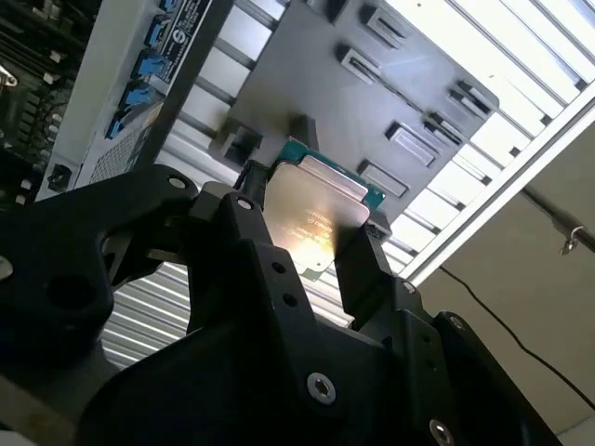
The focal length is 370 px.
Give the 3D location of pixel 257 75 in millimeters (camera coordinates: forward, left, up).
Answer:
(342, 36, 137)

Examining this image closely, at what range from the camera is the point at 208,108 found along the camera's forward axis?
1.184 ft

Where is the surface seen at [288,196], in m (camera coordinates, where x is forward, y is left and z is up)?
(0.132, 0.003, 0.009)

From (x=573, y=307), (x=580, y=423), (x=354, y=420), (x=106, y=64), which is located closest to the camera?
(x=354, y=420)

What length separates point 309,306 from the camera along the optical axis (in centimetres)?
7.9

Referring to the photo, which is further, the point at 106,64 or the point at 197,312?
the point at 106,64

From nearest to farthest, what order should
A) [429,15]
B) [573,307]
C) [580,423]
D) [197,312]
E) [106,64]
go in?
[197,312] < [106,64] < [429,15] < [573,307] < [580,423]

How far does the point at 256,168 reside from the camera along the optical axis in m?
0.14

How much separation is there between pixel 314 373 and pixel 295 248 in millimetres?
82

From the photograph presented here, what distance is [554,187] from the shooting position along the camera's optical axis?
4.390ft

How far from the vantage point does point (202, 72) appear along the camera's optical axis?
0.34 m

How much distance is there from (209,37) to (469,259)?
1464mm

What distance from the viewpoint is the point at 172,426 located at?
5.4 centimetres

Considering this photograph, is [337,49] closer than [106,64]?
No

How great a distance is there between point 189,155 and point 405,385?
354 mm

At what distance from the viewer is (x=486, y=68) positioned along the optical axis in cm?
34.9

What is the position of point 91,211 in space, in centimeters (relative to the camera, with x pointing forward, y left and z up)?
(7.9, 4.5, 0.2)

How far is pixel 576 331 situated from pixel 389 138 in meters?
1.97

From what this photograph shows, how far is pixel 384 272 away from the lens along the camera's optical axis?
0.389 ft

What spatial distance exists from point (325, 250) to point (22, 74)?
1.110 feet

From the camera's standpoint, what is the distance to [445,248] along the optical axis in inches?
17.91

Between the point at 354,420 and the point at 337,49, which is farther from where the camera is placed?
the point at 337,49

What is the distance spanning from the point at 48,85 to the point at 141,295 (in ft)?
0.90
